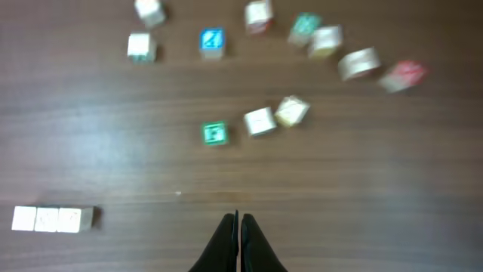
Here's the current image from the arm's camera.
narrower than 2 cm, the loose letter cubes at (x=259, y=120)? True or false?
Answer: False.
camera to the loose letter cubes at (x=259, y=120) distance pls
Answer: 0.336 m.
